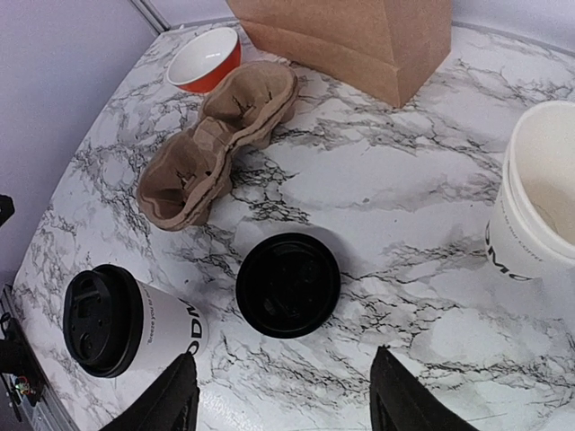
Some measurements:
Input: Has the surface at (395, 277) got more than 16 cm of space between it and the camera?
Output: yes
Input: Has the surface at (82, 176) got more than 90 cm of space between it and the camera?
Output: no
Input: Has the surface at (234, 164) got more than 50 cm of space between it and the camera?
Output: no
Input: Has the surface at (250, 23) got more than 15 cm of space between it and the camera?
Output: yes
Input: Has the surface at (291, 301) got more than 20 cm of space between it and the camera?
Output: yes
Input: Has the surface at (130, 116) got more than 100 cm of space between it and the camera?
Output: no
